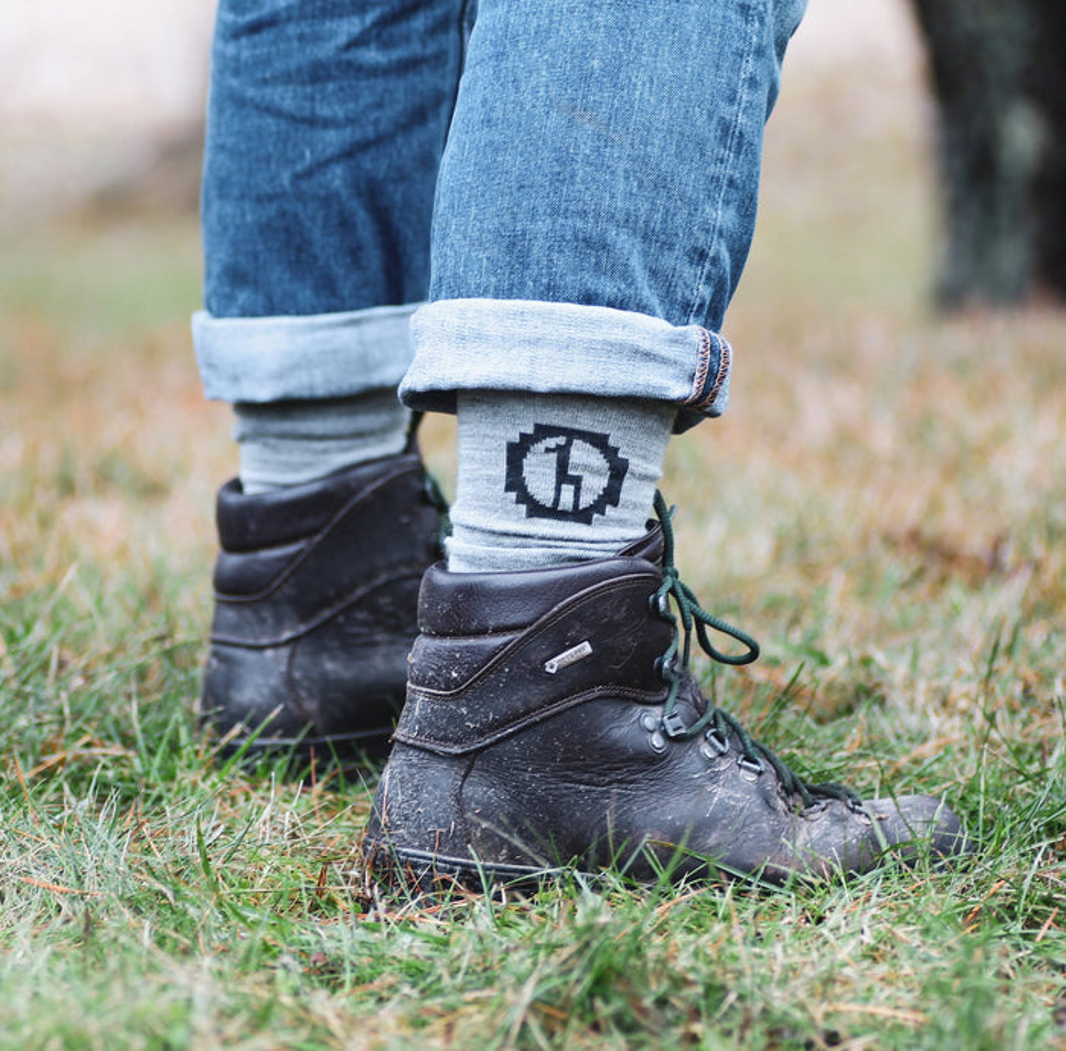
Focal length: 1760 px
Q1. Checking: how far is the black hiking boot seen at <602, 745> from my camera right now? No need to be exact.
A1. 88 cm

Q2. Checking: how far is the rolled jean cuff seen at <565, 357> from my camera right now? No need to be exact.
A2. 83 cm

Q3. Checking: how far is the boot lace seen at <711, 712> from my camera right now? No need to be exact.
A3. 92 cm

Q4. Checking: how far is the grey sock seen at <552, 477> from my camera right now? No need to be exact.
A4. 86 cm

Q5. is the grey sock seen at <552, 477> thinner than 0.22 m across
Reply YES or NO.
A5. YES

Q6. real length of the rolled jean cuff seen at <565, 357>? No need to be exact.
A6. 15 cm

